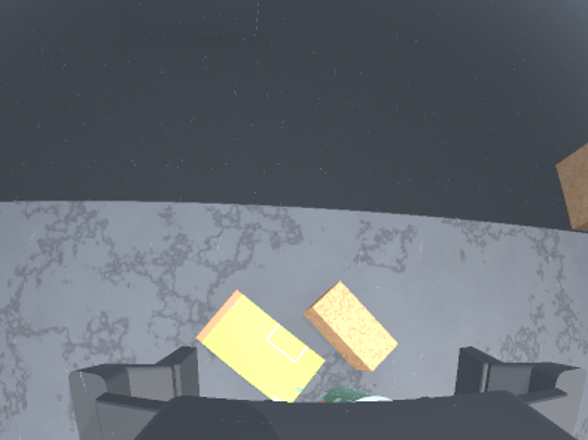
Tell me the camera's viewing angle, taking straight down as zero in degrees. 23 degrees
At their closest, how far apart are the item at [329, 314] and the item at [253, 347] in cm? 2 centimeters
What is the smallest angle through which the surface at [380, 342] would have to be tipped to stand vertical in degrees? 90 degrees
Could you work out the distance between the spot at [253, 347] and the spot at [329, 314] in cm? 9 centimeters
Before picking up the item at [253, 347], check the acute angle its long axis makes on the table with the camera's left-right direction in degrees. 38 degrees
